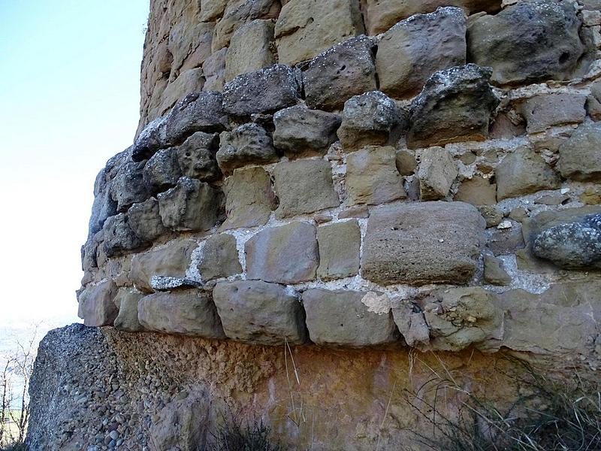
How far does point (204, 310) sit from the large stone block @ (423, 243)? 121.3 cm
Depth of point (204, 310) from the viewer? 342.8 cm
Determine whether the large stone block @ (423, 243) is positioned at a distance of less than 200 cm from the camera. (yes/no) No
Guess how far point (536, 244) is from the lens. 288.2 cm
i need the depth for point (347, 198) 328.7 cm
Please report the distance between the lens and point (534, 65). 320.1 cm
